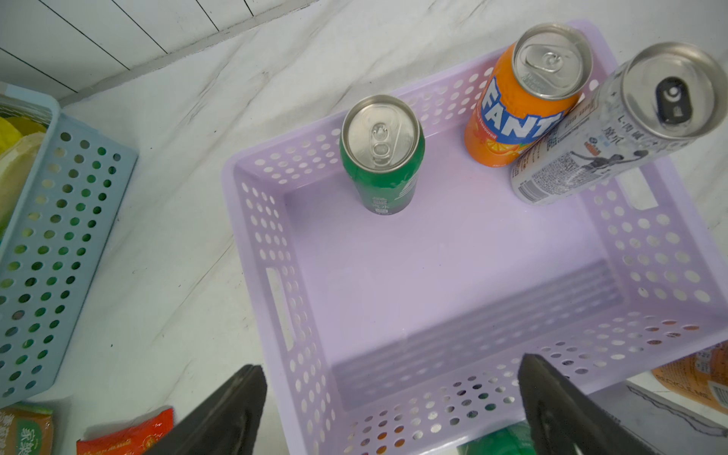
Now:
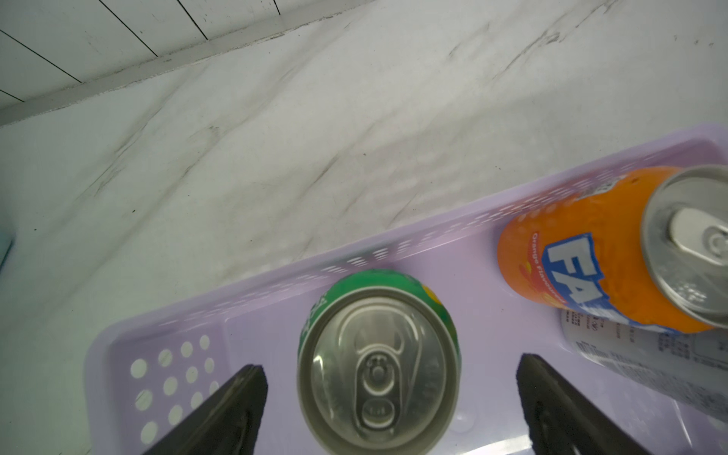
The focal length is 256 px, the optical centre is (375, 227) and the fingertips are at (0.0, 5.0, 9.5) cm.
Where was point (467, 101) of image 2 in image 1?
[442, 40]
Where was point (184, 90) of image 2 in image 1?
[242, 49]
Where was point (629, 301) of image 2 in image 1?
[513, 102]
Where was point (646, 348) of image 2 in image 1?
[543, 155]
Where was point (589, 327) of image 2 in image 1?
[522, 169]
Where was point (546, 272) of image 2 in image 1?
[483, 118]
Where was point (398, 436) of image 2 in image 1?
[393, 159]
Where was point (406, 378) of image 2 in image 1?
[394, 135]
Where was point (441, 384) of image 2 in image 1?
[412, 140]
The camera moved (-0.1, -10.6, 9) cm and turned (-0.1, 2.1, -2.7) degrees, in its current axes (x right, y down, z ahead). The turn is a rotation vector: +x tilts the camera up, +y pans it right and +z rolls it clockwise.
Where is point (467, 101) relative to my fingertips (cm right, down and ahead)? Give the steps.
Match in image 1: (442, 40)
Lens distortion: small, but non-square pixels can throw off triangulation
Depth ≈ 21.1 cm
Right of the camera ≈ 7.5 cm
Down from the camera ≈ -9.8 cm
From the fingertips = (right, down, depth) − fingertips = (7.5, -9.8, 21.1) − (0.0, 5.0, 9.5) = (7.5, -14.8, 11.6) cm
Between the fingers? no
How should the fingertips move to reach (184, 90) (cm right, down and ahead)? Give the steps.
Match in image 1: (242, 49)
Lens distortion: small
Corrected for the turn = (242, 49) rotated by (0.1, -2.1, 2.7) degrees = (238, 38)
Disparity in x = 238 − 184 = 54 px
Pixels from centre = 238 − 375 = -137 px
Depth = (focal length × move right − pixels from centre × move ahead) / disparity = (256 × (-0.1) − (-137) × 9) / 54 = (-25.6 − (-1233)) / 54 = 1207.4 / 54 = 22.4 cm
Right of the camera ≈ -16.9 cm
Down from the camera ≈ -11.3 cm
From the fingertips = (right, down, depth) − fingertips = (-16.9, -11.3, 22.4) − (0.0, 5.0, 9.5) = (-16.9, -16.3, 12.9) cm
Between the fingers? no
